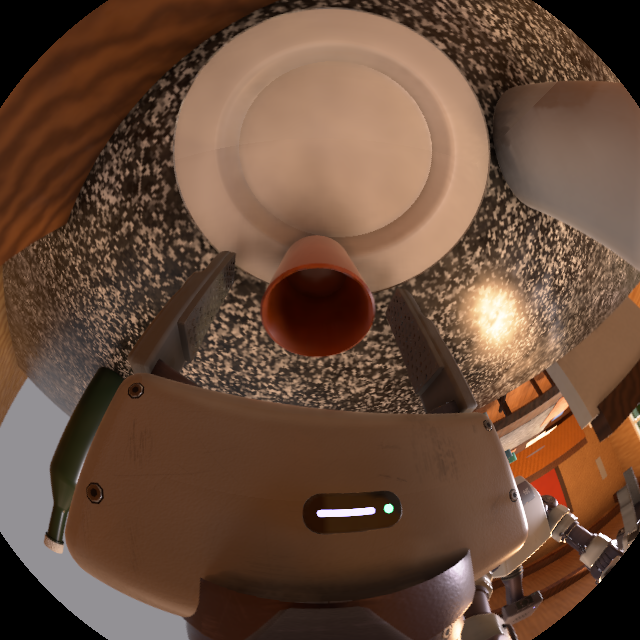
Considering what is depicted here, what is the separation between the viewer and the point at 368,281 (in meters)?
0.170

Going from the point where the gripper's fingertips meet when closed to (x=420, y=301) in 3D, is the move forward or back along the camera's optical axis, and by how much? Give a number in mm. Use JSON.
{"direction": "forward", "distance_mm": 58}

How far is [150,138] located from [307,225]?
0.149 m

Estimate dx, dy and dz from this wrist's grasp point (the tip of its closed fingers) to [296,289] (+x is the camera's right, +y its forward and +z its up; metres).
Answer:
(-0.014, 0.016, -0.001)

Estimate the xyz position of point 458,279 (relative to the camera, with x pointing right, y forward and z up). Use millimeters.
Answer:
(130, 188, 38)

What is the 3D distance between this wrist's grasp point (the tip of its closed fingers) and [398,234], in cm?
7.1

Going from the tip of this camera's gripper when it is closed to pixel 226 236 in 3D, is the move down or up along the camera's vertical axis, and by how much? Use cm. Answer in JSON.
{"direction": "up", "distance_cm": 3.6}

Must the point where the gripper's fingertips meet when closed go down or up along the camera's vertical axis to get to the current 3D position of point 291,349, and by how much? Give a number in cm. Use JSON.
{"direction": "down", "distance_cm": 3.9}

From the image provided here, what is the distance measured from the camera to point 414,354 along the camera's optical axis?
0.370ft

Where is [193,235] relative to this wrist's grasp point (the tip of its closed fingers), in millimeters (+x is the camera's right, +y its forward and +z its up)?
(-99, 13, 45)

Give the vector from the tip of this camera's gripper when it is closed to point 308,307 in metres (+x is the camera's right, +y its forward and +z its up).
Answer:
(-0.005, 0.011, -0.014)

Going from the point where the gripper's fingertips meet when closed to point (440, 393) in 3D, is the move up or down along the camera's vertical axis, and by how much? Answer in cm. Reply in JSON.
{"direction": "down", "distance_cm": 5.6}

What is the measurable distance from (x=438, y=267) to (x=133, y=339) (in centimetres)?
34.8

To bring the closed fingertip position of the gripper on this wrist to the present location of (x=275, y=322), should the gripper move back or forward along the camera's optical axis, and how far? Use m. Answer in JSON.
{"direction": "back", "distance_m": 0.020}

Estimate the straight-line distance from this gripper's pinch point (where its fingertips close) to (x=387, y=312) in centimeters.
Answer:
5.2

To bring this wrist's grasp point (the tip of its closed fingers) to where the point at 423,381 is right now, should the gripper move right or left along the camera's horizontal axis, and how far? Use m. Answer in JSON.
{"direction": "right", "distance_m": 0.052}

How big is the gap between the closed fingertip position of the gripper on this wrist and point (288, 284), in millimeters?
22

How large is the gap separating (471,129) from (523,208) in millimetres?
101

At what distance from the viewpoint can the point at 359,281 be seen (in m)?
0.100

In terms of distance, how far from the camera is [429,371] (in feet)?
0.318
